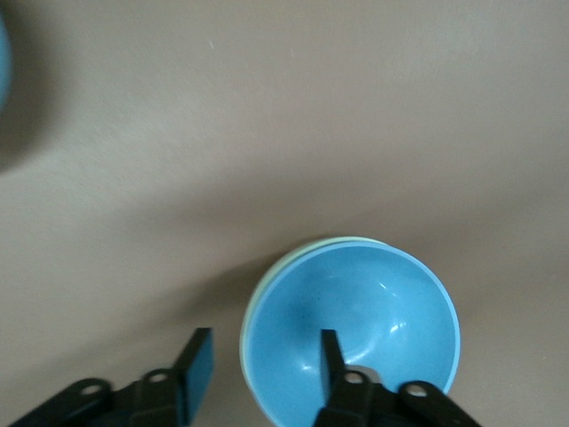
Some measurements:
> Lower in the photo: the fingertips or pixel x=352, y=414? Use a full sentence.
Pixel x=352, y=414 is lower in the photo.
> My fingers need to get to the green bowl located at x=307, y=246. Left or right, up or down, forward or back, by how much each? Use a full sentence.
For the jaws to reach the green bowl located at x=307, y=246, they need to travel 24 millimeters to the right, 36 millimeters up and 73 millimeters forward.
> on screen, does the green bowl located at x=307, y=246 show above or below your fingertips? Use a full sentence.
The green bowl located at x=307, y=246 appears above the fingertips in the image.
